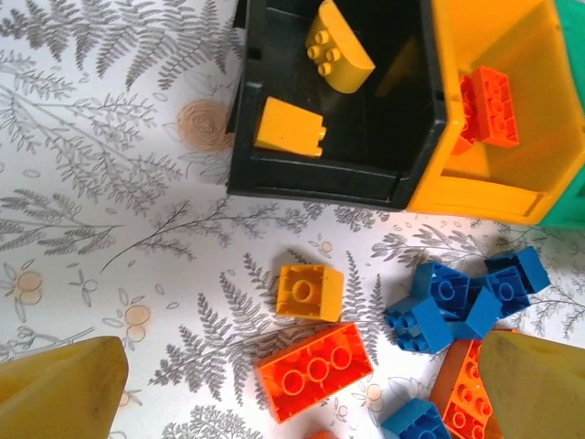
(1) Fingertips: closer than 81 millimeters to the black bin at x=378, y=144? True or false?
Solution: false
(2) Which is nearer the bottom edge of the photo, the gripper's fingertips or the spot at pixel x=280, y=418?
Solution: the spot at pixel x=280, y=418
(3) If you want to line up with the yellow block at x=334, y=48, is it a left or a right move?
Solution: right
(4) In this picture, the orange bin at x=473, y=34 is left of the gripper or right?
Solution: right
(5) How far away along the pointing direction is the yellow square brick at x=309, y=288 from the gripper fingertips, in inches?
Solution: 4.3 inches
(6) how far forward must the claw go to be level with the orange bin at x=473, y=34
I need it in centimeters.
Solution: 27.4 centimeters
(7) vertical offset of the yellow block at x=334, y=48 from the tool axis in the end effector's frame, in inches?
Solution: 2.8 inches up
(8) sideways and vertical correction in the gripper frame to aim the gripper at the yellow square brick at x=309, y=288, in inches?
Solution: 0.2 inches to the right, 2.4 inches down
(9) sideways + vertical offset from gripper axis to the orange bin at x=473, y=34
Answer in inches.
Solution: 5.9 inches to the right, 3.3 inches up
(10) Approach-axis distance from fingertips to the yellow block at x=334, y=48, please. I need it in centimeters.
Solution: 21.9 centimeters
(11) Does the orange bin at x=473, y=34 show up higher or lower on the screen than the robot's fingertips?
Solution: higher
